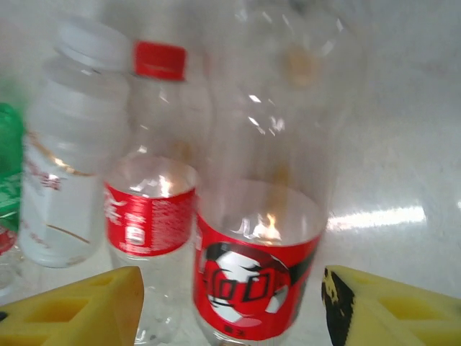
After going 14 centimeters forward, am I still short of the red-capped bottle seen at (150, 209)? nope
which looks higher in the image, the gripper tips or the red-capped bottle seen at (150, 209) the red-capped bottle seen at (150, 209)
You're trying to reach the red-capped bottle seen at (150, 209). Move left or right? left
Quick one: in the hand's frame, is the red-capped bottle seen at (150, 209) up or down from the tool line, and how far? 2.1 centimeters down
